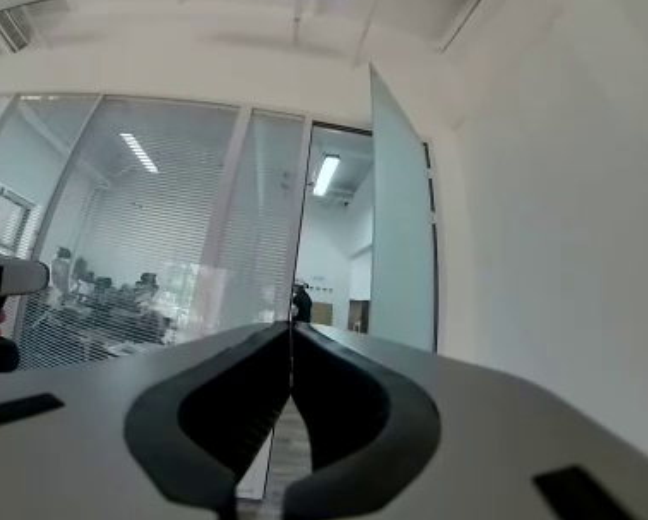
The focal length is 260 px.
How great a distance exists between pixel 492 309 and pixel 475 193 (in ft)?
2.564

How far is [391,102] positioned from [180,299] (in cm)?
160.0

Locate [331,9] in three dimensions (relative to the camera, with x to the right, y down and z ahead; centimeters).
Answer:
(13.6, -239.0, 177.5)

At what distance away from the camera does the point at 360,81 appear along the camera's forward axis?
5.758 feet

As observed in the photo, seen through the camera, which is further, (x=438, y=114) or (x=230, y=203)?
(x=438, y=114)

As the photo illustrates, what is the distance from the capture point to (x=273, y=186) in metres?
1.487

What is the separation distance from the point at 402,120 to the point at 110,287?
1.963 meters

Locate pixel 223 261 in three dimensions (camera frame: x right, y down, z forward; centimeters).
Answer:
(-54.4, 2.4, 136.9)

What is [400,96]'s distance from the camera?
5.921 ft

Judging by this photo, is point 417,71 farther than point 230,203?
Yes

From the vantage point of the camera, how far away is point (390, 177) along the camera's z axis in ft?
3.575

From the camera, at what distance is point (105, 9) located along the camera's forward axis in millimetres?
1367

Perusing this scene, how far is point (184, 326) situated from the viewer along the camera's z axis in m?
1.269

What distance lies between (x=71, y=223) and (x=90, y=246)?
0.734ft

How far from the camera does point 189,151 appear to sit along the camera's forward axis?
1395 mm

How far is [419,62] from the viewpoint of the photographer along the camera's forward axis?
1953mm
